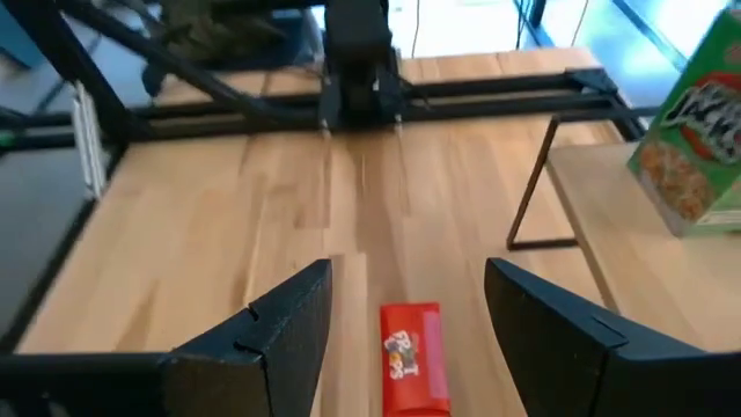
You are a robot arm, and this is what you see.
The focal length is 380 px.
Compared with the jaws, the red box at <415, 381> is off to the right.
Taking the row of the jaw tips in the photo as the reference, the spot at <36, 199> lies above it.
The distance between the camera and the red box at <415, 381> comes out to 8.8 inches.
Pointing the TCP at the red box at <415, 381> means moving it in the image down.
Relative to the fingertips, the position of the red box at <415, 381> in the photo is lower.
